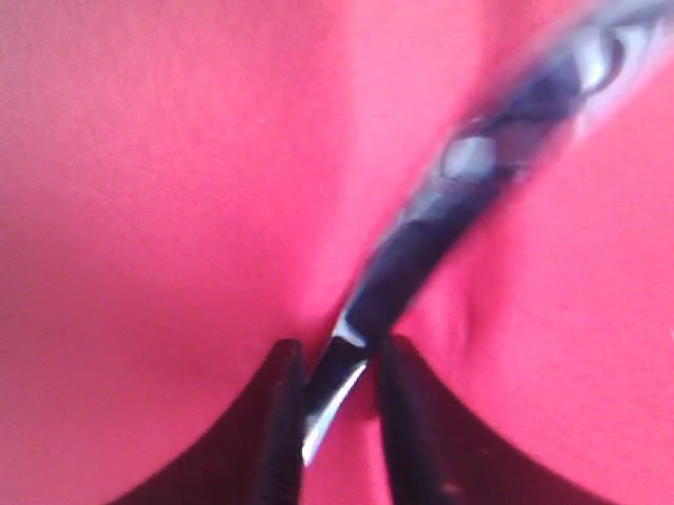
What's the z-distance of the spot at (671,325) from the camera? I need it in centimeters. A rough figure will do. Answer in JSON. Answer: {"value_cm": 10}
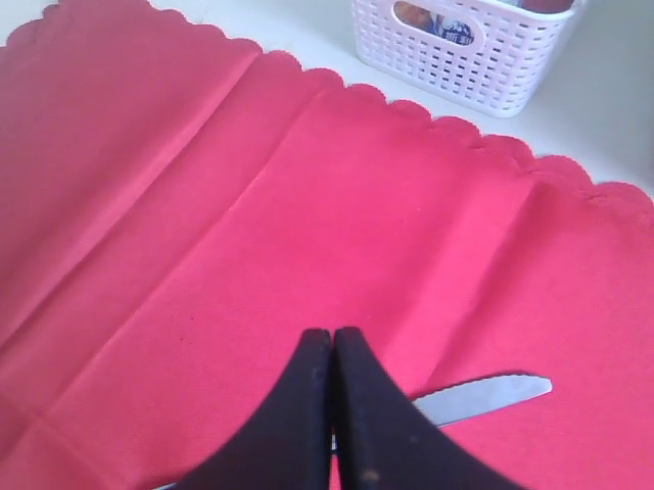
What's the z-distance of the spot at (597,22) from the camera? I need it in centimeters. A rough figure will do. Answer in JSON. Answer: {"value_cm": 38}
